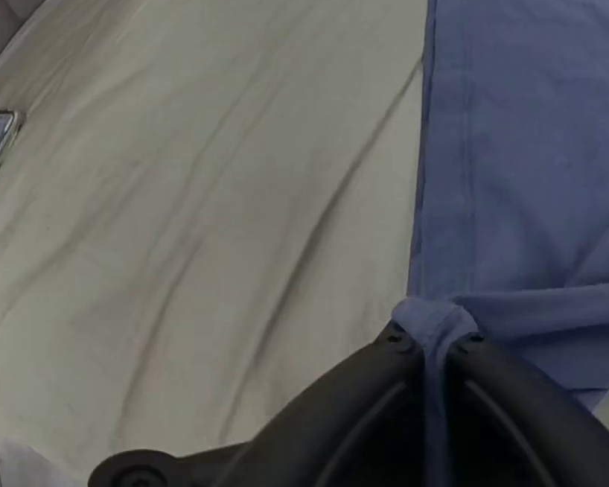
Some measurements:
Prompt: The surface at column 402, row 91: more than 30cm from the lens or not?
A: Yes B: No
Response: B

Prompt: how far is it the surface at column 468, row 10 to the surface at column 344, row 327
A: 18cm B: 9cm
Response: A

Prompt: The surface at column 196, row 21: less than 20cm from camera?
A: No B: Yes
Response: A

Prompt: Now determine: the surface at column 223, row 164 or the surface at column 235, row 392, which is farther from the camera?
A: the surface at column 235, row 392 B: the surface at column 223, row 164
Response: B

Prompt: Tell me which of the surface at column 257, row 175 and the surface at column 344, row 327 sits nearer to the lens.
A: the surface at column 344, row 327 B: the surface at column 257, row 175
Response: A

